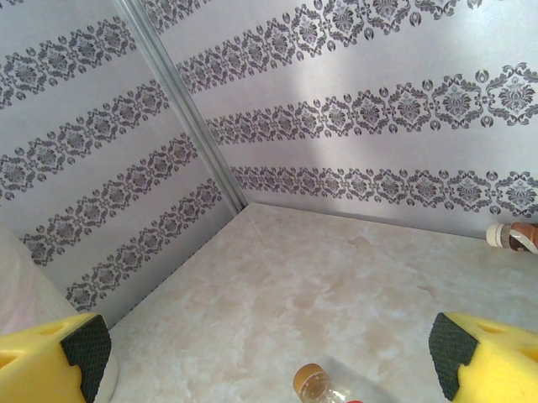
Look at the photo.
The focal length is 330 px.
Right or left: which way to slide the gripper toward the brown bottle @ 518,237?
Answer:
Right
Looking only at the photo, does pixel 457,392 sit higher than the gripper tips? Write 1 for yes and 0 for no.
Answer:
0
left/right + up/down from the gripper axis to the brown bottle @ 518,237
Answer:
31.2 centimeters right and 14.2 centimeters down
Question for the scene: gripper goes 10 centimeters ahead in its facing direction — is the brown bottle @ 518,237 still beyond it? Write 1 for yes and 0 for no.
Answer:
1
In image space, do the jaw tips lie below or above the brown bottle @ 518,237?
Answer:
Below
